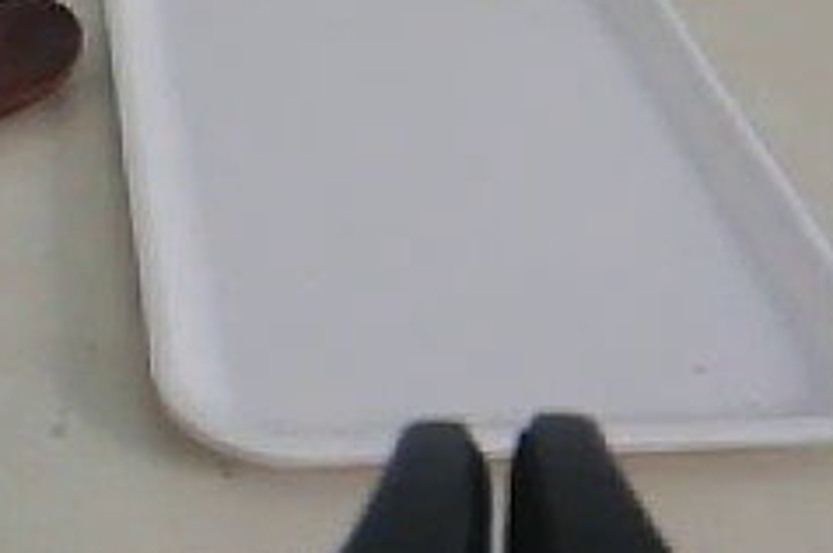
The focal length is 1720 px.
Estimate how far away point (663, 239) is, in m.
0.505
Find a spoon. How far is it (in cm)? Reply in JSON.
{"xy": [5, 57], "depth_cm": 50.4}
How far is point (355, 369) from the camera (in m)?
0.429
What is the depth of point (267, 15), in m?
0.574
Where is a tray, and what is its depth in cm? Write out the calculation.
Pixel: (446, 173)
Opposite edges: (132, 199), (779, 172)
Span in pixels = √((779 − 132)² + (199 − 172)²) = 648 px
True span ≈ 20.0 cm
Distance from the camera = focal length × true span / span in pixels = 1720 × 20.0 / 648 = 53.1 cm
